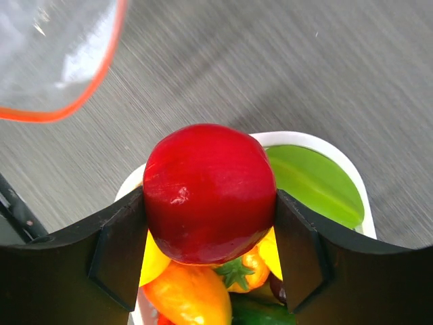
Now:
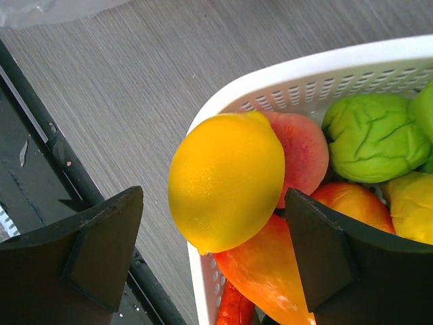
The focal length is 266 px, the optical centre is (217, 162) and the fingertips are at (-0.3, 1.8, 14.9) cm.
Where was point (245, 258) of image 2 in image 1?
[161, 288]
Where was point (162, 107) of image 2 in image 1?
[105, 173]
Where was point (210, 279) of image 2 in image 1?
[148, 315]
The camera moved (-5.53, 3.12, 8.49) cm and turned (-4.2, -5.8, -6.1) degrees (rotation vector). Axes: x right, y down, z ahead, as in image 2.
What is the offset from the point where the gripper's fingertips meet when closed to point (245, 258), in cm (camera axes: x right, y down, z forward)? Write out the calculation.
In image 1: (161, 288)
Lens distortion: small
Corrected for the turn = (161, 288) rotated by (4.2, 5.8, 6.1) degrees = (178, 258)
Shift in x = 178 − 245 = -67 px
Pixels from centre = 178 − 217 = -39 px
Depth = (focal length × move right − pixels from centre × move ahead) / shift = (266 × (-5.53) − (-39) × 8.49) / (-67) = (-1470.98 − (-331.11)) / (-67) = -1139.87 / (-67) = 17.0 cm
Right of the camera = (x − centre x) × depth / focal length = (245 − 217) × 17.0 / 266 = 1.8 cm
Down from the camera = (y − centre y) × depth / focal length = (258 − 162) × 17.0 / 266 = 6.1 cm
Offset = (right, down, depth) − fingertips = (1.8, 6.1, 17.0) − (-0.3, 1.8, 14.9) = (2.1, 4.3, 2.1) cm
If I closed now, would that point be between the fingertips? no
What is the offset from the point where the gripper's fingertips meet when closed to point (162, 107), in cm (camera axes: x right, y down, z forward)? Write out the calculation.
In image 1: (105, 173)
Lens distortion: small
Corrected for the turn = (105, 173) rotated by (4.2, 5.8, 6.1) degrees = (136, 143)
Shift in y = 143 − 107 = 36 px
Pixels from centre = 143 − 162 = -19 px
Depth = (focal length × move down − pixels from centre × move ahead) / shift = (266 × 3.12 − (-19) × 8.49) / 36 = (829.92 − (-161.31)) / 36 = 991.23 / 36 = 27.5 cm
Right of the camera = (x − centre x) × depth / focal length = (162 − 217) × 27.5 / 266 = -5.7 cm
Down from the camera = (y − centre y) × depth / focal length = (107 − 162) × 27.5 / 266 = -5.7 cm
Offset = (right, down, depth) − fingertips = (-5.7, -5.7, 27.5) − (-0.3, 1.8, 14.9) = (-5.4, -7.5, 12.6) cm
If I closed now, would that point be between the fingertips? no
